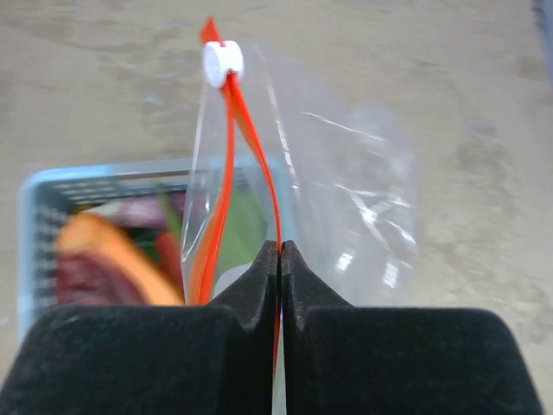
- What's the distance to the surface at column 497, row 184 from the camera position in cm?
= 45.0
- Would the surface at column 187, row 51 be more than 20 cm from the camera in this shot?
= yes
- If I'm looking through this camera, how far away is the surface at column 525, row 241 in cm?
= 44.1
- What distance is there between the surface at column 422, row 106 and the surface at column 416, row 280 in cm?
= 23.0
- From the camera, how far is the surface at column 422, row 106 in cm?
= 45.2
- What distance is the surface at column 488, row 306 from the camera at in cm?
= 41.0
